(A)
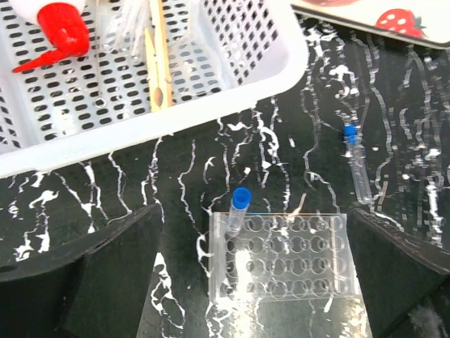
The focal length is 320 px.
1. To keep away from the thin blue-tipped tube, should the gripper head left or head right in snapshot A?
left
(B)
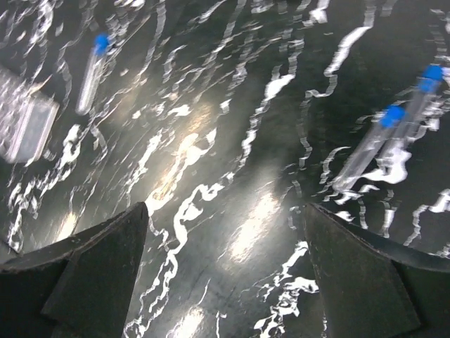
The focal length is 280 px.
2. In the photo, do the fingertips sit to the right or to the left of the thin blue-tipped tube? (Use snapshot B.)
right
